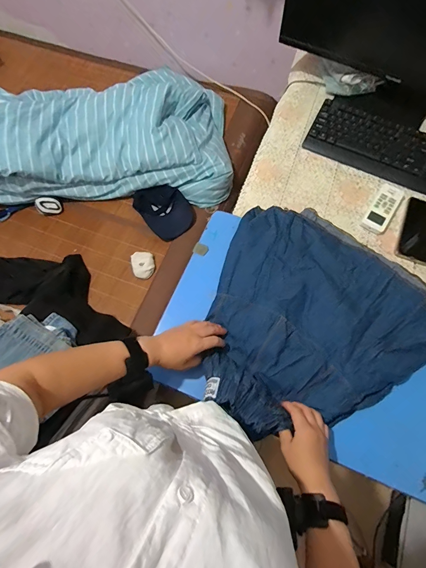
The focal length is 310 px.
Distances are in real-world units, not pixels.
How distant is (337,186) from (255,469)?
0.68 metres

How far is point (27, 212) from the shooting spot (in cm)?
114.9

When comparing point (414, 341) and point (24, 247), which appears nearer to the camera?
point (414, 341)

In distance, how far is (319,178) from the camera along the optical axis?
774 mm

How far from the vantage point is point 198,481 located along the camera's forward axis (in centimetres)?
23.4

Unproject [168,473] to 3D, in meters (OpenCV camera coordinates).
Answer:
(-0.033, 0.141, 0.229)

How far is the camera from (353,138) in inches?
30.68

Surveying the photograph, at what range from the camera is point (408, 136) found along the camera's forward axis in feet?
2.50

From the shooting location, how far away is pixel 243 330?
58.6 centimetres

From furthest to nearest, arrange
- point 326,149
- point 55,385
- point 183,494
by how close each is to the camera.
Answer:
1. point 326,149
2. point 55,385
3. point 183,494

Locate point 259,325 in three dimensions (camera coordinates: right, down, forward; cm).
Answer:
(8.8, 7.9, 58.2)

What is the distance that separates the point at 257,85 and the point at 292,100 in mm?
522

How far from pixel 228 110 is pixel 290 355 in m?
1.11

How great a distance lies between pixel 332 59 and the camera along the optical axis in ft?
2.70

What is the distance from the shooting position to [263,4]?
105.4 centimetres

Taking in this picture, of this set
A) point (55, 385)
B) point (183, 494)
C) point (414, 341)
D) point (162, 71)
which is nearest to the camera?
point (183, 494)

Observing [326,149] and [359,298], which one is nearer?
[359,298]

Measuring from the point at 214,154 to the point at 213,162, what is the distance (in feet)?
0.13

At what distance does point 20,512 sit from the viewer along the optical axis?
7.28 inches

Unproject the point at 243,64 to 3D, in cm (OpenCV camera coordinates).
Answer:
(12.4, -89.6, 125.3)

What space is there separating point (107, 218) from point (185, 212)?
0.30 meters

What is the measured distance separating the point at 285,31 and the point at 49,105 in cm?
82.0

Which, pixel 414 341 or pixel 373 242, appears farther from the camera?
pixel 373 242
